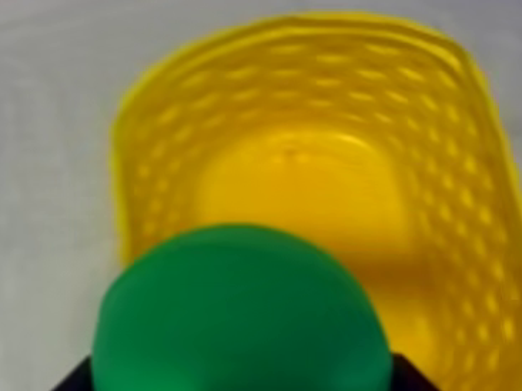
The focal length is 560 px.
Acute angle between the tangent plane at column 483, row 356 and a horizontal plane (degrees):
82°
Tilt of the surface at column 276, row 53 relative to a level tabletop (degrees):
88°
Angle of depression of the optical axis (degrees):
71°
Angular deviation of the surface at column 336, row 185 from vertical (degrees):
88°
